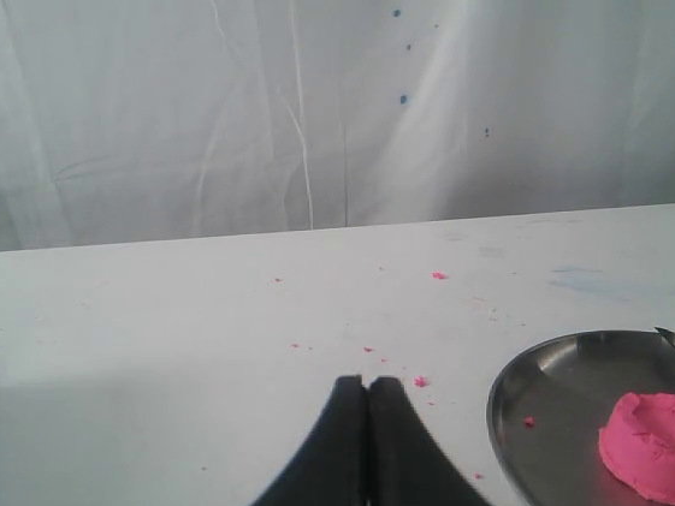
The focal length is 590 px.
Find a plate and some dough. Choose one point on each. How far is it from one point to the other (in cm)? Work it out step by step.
Plate: at (543, 410), depth: about 43.3 cm
Dough: at (662, 448), depth: about 35.0 cm
Gap in the image plane: about 4.4 cm
Depth gap = 43.3 - 35.0 = 8.3 cm
Straight-line distance = sqrt(gap in the image plane^2 + depth gap^2) = sqrt(4.4^2 + 8.3^2) = 9.4 cm
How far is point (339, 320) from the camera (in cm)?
56.1
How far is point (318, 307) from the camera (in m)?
0.587
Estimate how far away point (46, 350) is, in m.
0.517
